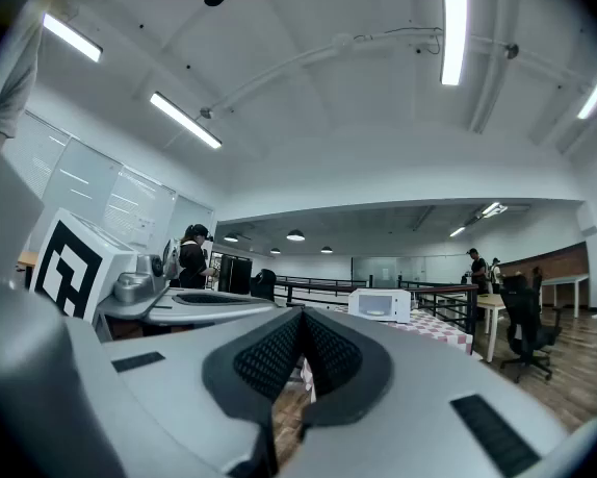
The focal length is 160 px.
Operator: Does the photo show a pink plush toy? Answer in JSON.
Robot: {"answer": false}
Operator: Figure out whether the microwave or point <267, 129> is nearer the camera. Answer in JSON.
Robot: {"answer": "microwave"}
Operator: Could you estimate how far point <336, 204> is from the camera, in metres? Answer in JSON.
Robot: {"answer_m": 2.27}
